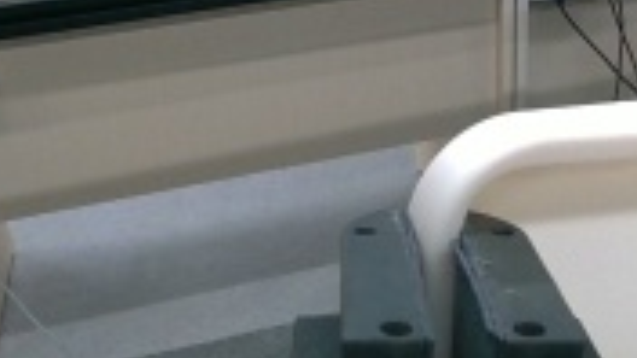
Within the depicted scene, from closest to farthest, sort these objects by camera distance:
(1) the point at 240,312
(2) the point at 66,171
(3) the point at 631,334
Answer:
(3) the point at 631,334
(2) the point at 66,171
(1) the point at 240,312

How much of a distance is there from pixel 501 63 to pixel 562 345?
5.365 ft

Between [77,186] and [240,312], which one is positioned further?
[240,312]

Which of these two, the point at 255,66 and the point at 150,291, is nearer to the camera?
the point at 255,66

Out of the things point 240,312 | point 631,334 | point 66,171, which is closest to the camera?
point 631,334

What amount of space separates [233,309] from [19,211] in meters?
0.51

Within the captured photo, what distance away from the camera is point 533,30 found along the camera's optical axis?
1.62m

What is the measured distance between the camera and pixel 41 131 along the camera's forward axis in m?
1.51

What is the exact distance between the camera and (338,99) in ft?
5.35

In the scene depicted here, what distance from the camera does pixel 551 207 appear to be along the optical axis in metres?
0.14

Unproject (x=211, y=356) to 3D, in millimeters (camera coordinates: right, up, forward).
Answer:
(-220, -370, 1628)

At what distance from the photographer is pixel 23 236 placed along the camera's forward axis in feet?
7.29

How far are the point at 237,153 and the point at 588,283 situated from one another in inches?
59.08

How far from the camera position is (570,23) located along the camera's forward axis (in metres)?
1.62

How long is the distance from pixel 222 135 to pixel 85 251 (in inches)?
28.63

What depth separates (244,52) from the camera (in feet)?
5.10

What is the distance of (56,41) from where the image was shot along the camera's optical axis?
145.2cm

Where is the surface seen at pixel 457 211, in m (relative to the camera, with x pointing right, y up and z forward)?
(0.020, -0.005, 0.113)

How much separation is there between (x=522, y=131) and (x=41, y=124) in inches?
58.58

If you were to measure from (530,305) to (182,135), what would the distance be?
1.54m

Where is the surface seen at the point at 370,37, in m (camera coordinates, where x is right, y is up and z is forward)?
(0.107, 0.280, 1.588)

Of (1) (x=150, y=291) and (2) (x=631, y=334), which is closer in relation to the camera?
(2) (x=631, y=334)

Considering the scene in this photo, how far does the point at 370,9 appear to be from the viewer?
1562 millimetres
